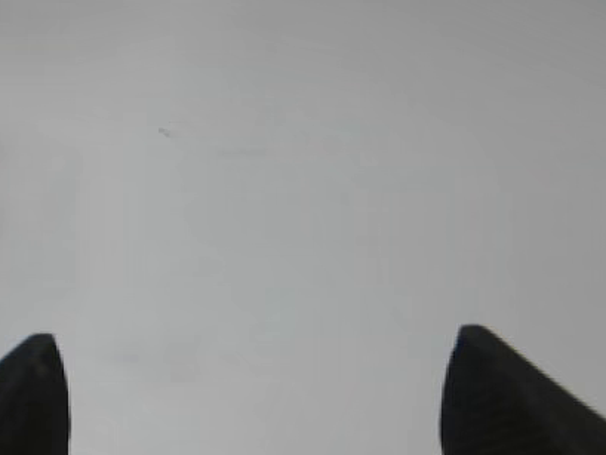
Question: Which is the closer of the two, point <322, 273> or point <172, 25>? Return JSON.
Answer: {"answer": "point <322, 273>"}

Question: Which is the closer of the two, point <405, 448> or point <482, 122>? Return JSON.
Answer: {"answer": "point <405, 448>"}

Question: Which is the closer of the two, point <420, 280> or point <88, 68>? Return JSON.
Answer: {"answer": "point <420, 280>"}

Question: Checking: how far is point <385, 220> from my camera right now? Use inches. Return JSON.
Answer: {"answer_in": 16.4}

